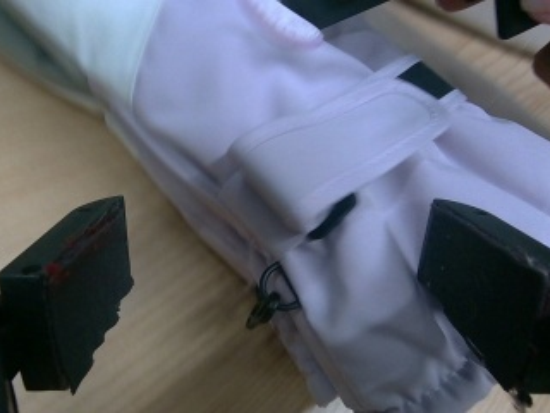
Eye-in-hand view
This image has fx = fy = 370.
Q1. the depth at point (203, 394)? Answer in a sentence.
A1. Point (203, 394) sits about 121 mm away.

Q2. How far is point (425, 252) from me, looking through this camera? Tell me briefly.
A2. Depth: 97 mm.

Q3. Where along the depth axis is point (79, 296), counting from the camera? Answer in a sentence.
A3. It's about 68 mm away.

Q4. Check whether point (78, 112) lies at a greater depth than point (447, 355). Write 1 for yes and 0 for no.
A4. 1

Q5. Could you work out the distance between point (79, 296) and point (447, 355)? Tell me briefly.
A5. approx 82 mm

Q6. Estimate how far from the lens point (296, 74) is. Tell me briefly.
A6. 125 mm.

